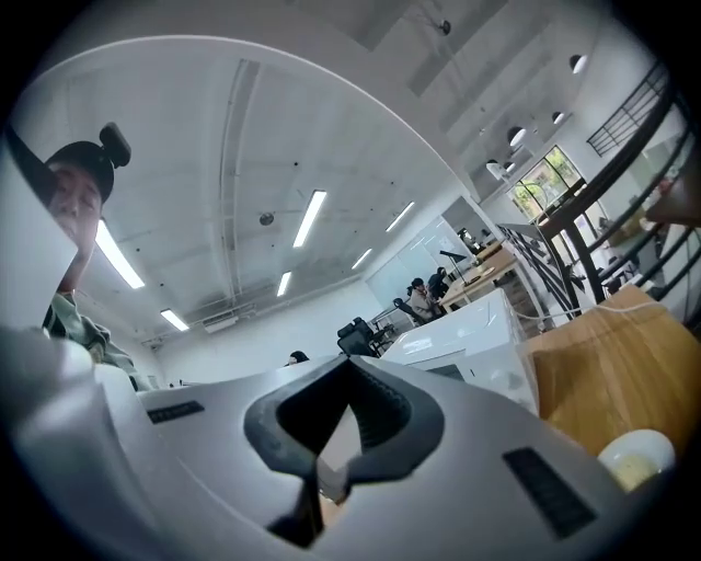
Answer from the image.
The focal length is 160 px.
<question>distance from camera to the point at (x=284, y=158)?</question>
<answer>2.10 m</answer>
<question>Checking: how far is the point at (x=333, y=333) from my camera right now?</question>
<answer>5.71 m</answer>
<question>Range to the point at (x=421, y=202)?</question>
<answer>4.93 m</answer>
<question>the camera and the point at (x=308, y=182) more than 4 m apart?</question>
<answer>no</answer>
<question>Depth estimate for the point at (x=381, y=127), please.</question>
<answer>2.42 m</answer>
